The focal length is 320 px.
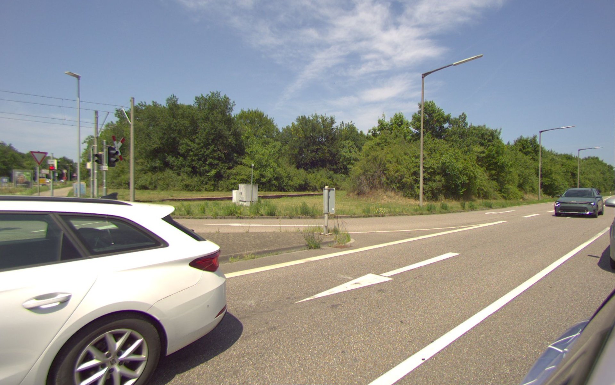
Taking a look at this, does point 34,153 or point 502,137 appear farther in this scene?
point 502,137

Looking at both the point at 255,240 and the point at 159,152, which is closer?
the point at 255,240

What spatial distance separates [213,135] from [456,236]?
122 feet

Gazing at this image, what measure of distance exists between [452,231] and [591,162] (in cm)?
9605

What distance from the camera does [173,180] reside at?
134 ft

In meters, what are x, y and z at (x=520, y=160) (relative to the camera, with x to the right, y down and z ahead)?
(28.57, -3.55, 41.76)

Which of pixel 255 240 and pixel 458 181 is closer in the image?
pixel 255 240

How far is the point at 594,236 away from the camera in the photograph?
987 centimetres

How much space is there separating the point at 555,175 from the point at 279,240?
5920 cm

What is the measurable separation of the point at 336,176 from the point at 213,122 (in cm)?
2122

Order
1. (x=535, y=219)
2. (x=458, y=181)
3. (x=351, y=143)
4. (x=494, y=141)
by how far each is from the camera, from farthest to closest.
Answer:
1. (x=351, y=143)
2. (x=494, y=141)
3. (x=458, y=181)
4. (x=535, y=219)

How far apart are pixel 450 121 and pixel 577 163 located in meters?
50.7

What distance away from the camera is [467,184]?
30402 mm

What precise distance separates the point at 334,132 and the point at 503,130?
2598cm

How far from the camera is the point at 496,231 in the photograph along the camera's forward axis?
36.9 feet

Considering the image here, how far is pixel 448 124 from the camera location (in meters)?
34.6

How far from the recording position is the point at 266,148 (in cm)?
4646

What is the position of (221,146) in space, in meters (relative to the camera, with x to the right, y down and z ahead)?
(-11.02, -5.40, 42.62)

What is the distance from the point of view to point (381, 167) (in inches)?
1103

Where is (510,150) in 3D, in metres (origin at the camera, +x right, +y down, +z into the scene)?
(27.51, -4.90, 42.24)

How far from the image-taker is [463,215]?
17769 mm

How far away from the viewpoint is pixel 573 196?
1754 cm

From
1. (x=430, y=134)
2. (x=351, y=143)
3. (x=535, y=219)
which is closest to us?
(x=535, y=219)
